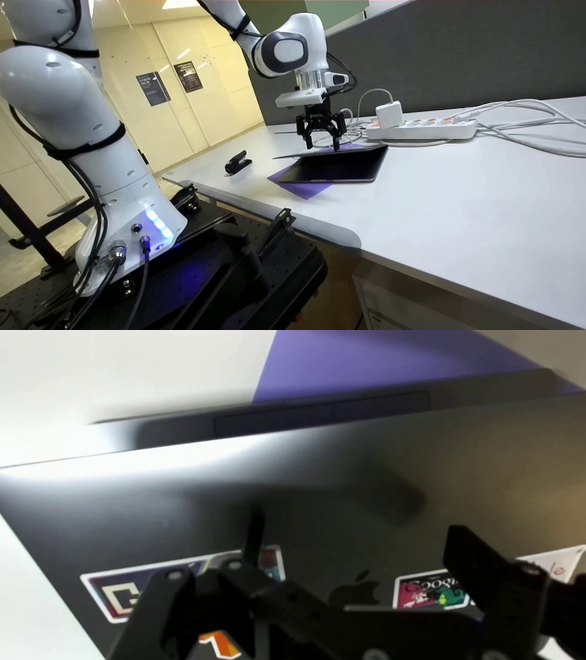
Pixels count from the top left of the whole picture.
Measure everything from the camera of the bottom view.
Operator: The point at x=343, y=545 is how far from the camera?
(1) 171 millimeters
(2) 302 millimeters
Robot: 1
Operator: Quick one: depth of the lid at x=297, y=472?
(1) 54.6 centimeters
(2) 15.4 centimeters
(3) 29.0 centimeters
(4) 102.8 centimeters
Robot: 2
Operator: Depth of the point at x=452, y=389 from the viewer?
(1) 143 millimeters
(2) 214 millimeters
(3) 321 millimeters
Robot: 2
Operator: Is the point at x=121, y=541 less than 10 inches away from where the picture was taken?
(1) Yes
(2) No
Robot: 1
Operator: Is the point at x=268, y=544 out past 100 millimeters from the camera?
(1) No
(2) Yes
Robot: 2
